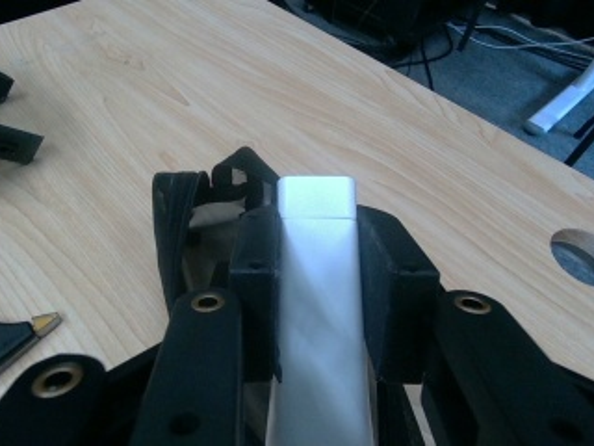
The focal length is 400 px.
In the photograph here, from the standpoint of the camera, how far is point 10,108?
0.332 meters

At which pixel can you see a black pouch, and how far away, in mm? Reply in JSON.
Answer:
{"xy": [177, 210], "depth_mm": 197}

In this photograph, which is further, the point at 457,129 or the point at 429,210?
the point at 457,129

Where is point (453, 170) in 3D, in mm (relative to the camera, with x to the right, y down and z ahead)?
(128, -43, 338)

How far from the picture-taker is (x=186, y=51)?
407 mm

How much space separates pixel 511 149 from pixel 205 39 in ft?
1.047

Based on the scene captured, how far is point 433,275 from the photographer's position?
0.246ft

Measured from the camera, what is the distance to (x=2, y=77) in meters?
0.323

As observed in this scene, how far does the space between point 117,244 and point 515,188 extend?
305 millimetres

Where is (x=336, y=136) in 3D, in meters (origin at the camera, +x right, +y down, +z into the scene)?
(0.034, -0.074, 0.349)

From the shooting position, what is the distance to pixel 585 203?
0.330 m

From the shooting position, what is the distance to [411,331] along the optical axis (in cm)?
7.8

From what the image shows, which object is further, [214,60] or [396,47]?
[396,47]

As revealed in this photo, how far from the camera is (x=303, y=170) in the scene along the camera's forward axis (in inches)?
12.60

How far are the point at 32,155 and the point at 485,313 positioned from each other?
1.065 ft

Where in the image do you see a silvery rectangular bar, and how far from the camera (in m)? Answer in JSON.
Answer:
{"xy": [314, 279], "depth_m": 0.094}

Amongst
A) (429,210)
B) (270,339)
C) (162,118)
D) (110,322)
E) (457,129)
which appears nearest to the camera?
(270,339)

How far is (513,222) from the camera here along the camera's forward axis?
310 mm

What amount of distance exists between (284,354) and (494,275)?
23.3 cm
